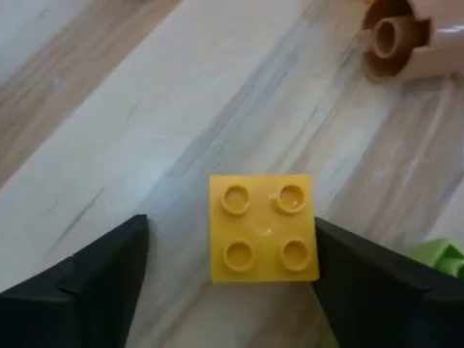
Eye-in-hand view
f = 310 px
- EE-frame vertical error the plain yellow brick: Up by 0.8 centimeters.
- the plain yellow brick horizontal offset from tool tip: Right by 1.0 centimeters.
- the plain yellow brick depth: 9.4 centimeters.
